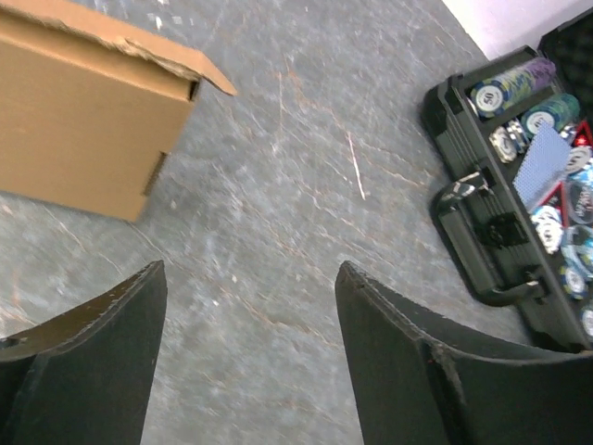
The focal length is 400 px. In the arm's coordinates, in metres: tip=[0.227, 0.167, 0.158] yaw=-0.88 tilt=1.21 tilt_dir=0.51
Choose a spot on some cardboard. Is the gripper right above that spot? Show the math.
Cardboard: at (31, 97)
Where the gripper would land: (161, 301)
Error right in the image ≈ -0.086 m
Error up in the image ≈ 0.081 m
Image right, in the arm's axes = (cos(yaw), sin(yaw)) = (cos(-0.88), sin(-0.88)) = (0.637, -0.771)
Image up, in the arm's axes = (-sin(yaw), cos(yaw)) = (0.771, 0.637)
Move = error right × image right + error up × image up = -0.086 × (0.637, -0.771) + 0.081 × (0.771, 0.637) = (0.008, 0.118) m
Goal = tip + move = (0.227, 0.167) + (0.008, 0.118) = (0.235, 0.285) m
Length of the move = √(0.008² + 0.118²) = 0.118 m
Lined up (within 0.02 m)? 0.118 ≥ 0.02, so no
